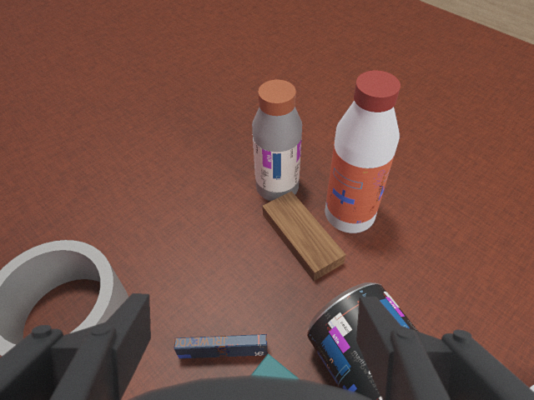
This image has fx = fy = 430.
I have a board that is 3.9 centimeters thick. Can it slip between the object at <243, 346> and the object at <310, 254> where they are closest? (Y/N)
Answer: Y
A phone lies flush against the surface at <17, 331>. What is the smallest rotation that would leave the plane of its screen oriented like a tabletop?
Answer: approximately 90 deg
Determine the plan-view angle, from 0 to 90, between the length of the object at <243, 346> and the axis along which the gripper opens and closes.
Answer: approximately 2 deg
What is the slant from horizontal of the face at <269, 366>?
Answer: approximately 0 deg
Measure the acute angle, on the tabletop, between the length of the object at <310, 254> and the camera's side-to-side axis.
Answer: approximately 58 deg
